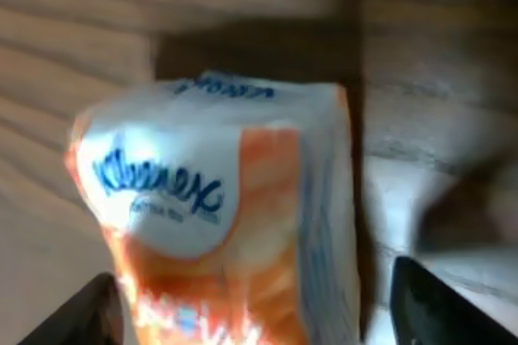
Camera distance of the orange-and-white Kleenex tissue pack seen at (x=219, y=238)? Measure in mm. 80 millimeters.
How should I move — left/right, up/down — so the gripper aims at the orange-and-white Kleenex tissue pack seen at (x=219, y=238)? Measure in mm. Left by 4 millimeters / up by 21 millimeters.
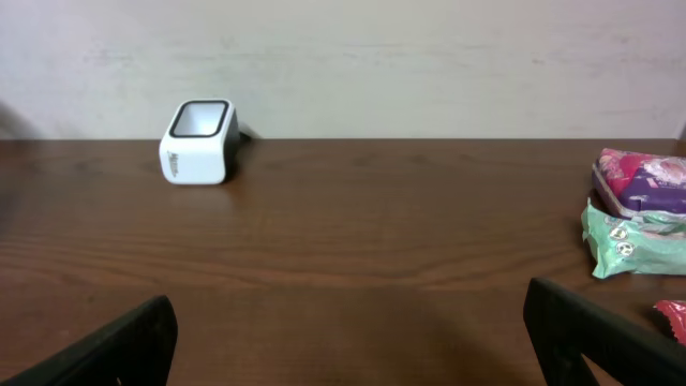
Camera distance of the mint-green packet seen at (x=632, y=238)? Measure in mm. 315 millimeters.
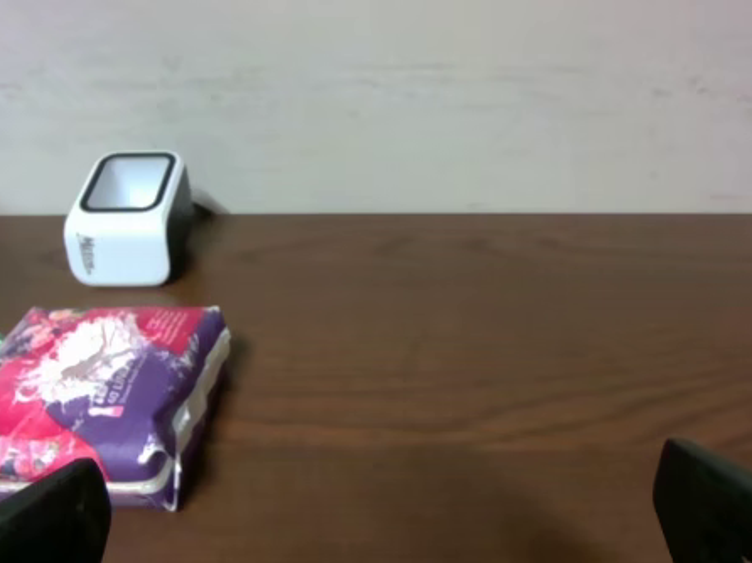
Camera distance of the scanner? Measure in mm. 450 millimeters.
